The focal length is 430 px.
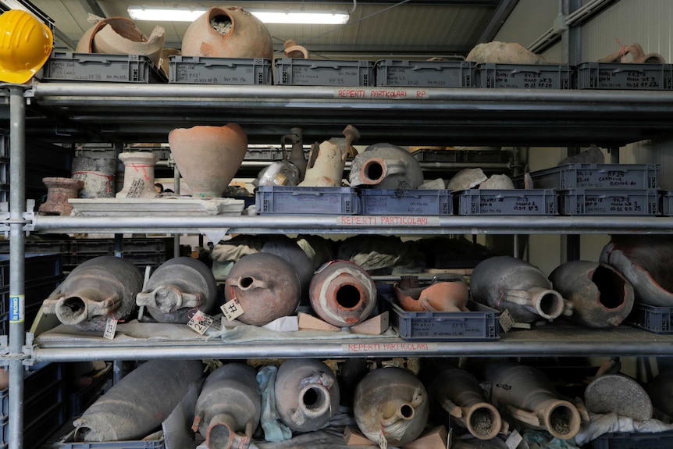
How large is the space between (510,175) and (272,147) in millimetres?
2974

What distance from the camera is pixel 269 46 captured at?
101 inches

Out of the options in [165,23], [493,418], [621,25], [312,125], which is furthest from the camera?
[165,23]

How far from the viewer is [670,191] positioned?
242 centimetres

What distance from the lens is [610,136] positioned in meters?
3.03

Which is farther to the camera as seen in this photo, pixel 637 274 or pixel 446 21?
pixel 446 21

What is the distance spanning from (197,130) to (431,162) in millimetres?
3295

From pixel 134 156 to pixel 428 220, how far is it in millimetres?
1764

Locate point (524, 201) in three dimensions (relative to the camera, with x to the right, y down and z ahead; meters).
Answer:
(1.06, -0.13, 2.40)

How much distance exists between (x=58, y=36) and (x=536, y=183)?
6338 mm

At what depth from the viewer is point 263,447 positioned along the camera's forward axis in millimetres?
2291

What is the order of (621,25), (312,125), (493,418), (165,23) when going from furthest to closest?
(165,23)
(621,25)
(312,125)
(493,418)

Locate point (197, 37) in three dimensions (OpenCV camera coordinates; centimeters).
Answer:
(-80, -108, 245)

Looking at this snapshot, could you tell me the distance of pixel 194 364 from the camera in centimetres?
277

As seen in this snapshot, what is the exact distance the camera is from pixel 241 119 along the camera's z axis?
9.09 feet

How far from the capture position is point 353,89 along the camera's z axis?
229 centimetres

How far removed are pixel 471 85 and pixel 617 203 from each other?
3.50 feet

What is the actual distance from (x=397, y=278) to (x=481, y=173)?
3.72 feet

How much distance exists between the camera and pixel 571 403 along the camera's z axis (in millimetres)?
2273

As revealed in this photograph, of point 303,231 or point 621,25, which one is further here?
point 621,25

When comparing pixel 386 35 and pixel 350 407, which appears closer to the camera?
pixel 350 407

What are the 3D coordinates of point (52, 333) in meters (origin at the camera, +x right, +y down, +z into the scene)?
(-1.54, 0.59, 2.30)

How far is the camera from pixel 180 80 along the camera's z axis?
2316 millimetres
